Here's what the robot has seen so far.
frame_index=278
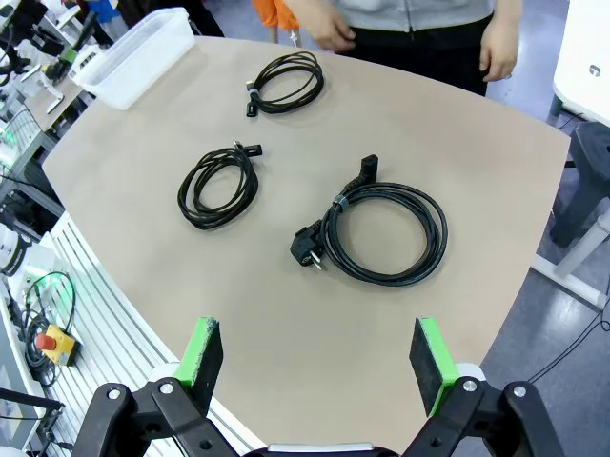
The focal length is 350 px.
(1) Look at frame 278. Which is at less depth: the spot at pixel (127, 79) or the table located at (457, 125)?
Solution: I'd say the table located at (457, 125).
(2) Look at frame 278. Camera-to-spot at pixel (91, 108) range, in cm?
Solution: I'd estimate 88.5 centimeters.
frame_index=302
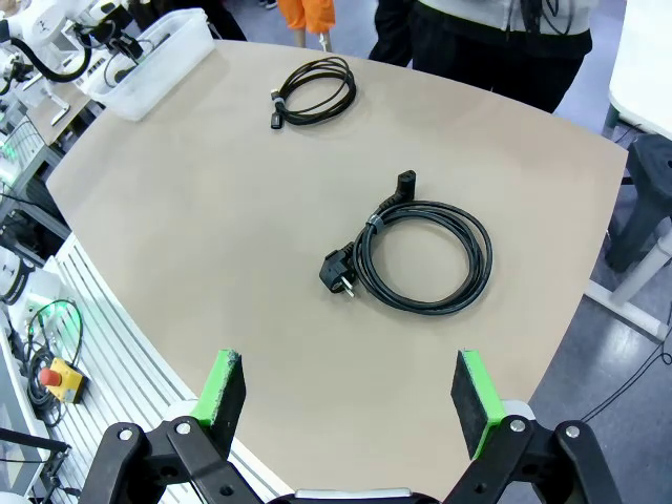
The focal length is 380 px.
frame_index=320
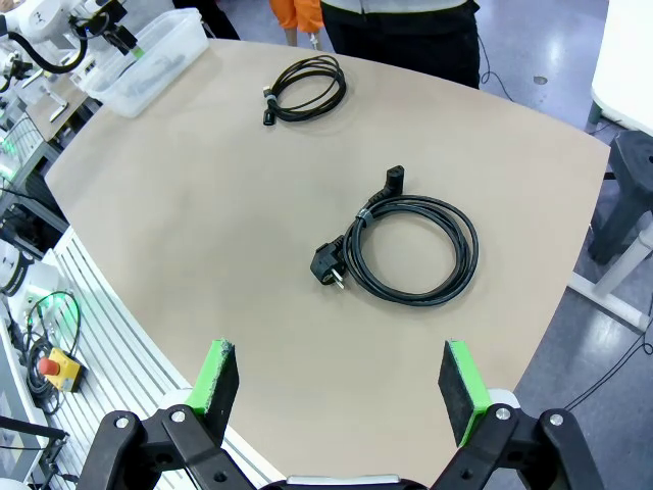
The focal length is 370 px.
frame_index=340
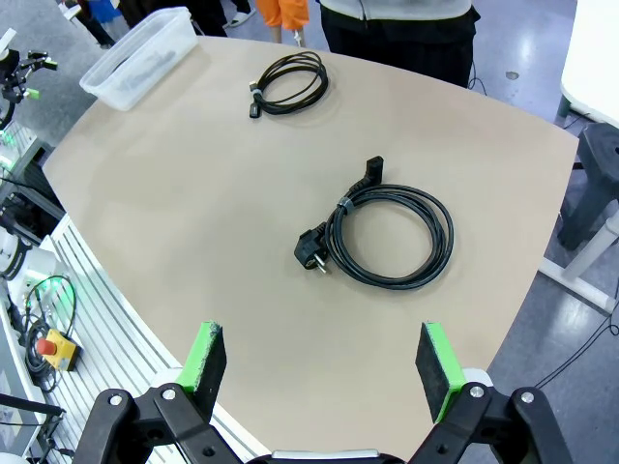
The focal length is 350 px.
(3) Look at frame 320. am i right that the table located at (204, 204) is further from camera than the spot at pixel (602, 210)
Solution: Nope.
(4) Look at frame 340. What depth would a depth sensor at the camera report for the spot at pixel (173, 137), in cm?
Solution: The camera is 66.0 centimeters from the spot at pixel (173, 137).
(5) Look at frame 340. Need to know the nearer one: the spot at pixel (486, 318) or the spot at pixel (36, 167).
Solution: I'd say the spot at pixel (486, 318).
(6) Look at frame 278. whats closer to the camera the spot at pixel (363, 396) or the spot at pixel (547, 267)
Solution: The spot at pixel (363, 396) is closer.
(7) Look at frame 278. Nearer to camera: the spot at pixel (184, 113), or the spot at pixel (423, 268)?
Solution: The spot at pixel (423, 268), it seems.
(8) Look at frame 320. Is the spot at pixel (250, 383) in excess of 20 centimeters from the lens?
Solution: Yep.
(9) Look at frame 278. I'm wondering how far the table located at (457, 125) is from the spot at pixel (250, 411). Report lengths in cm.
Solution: Looks like 49.7 centimeters.
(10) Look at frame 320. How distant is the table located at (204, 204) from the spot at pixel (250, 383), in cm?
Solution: My estimate is 29.8 centimeters.
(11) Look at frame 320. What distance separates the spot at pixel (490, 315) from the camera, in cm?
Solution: The depth is 37.5 centimeters.
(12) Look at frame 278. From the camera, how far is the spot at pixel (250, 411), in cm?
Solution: Somewhere near 38.0 centimeters.
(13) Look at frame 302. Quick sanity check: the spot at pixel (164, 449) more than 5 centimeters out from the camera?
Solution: Yep.
